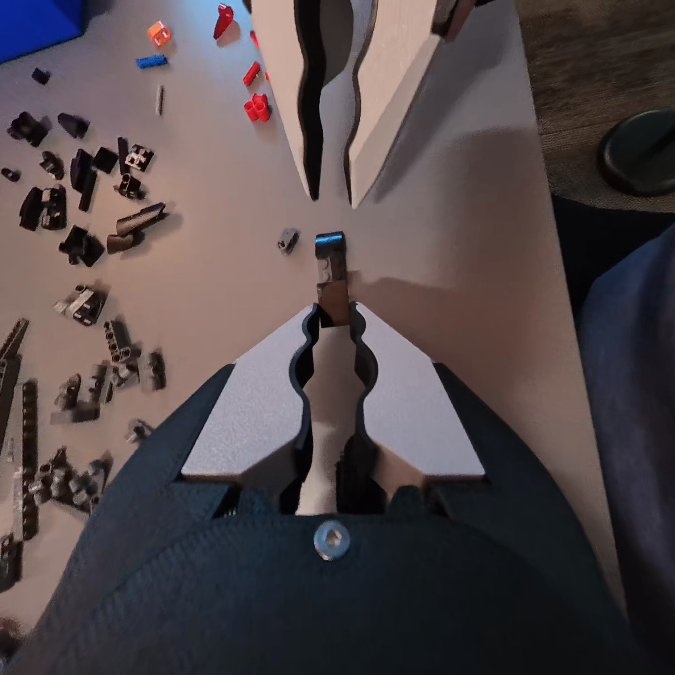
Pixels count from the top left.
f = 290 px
- how far behind the small grey connector @ <288, 240>, depth-wise, is point <533, 51>, in centimetres?
- 75.4 centimeters
- Would you say point <657, 426> lies more than 23 centimeters from where the camera is? Yes or no?
- no
- which one is more distant the blue brick @ <151, 61> or the table @ <419, 252>
- the blue brick
- Work out how far the blue box @ <24, 19> is from the camera's viewpoint. Measure in centimetres.
- 22.3 centimeters
- From the camera, how far is point <570, 57>, in centimetres?
- 90.6 centimeters
- distance camera point <120, 463>
Measure in centimetres.
- 18.6 centimeters
- Along the viewing direction, how far away is point <170, 168>, in centimetres?
- 20.7 centimeters
- Checking: how far is point <91, 353> from my camera right now, in centimetres?
- 20.1 centimeters
